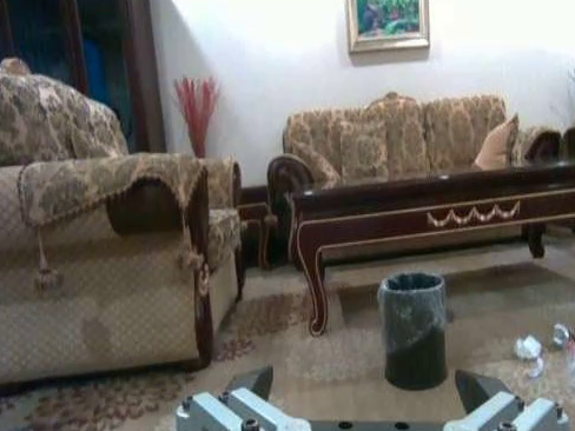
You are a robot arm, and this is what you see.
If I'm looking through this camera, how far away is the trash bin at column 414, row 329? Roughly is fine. About 125 centimetres
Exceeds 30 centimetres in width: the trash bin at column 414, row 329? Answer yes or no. No
